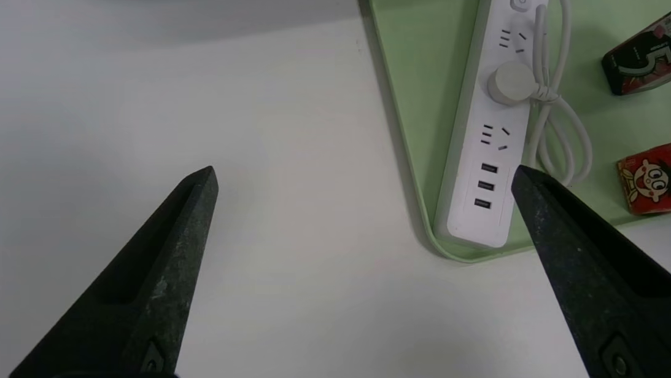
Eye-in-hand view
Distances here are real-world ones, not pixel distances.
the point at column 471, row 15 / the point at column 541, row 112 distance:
111 millimeters
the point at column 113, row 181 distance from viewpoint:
305 millimeters
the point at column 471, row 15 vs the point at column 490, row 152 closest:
The point at column 490, row 152
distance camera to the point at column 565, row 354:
317 millimeters
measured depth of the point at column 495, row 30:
324 millimeters
